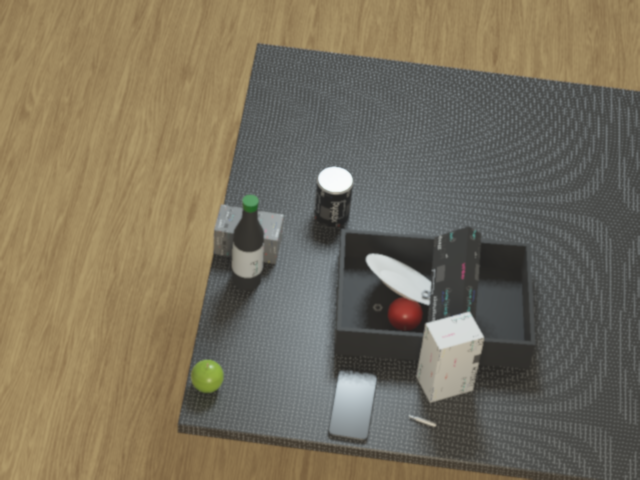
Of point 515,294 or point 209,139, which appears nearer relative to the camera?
point 515,294

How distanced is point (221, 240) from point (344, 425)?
1.589ft

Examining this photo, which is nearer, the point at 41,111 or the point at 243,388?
the point at 243,388

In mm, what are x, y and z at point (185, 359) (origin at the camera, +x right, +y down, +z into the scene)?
(-345, 307, 4453)

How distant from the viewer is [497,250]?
349.0 centimetres

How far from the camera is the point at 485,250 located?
3.491 metres

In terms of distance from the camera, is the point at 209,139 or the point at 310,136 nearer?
the point at 310,136

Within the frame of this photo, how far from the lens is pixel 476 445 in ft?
10.613

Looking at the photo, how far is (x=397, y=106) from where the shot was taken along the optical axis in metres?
3.829

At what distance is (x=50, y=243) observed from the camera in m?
4.685

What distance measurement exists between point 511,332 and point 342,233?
15.30 inches

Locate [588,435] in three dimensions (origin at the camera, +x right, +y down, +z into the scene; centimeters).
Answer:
(50.6, 36.8, 326.7)

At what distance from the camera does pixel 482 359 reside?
3348 mm

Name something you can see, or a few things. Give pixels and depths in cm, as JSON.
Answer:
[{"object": "box", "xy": [455, 274], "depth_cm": 332.5}, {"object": "phone", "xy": [352, 405], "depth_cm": 326.8}]

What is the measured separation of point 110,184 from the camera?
484.4 cm

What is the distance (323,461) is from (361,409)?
40.77 inches

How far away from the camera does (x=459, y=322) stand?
10.557 ft

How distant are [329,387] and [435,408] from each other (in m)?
0.205
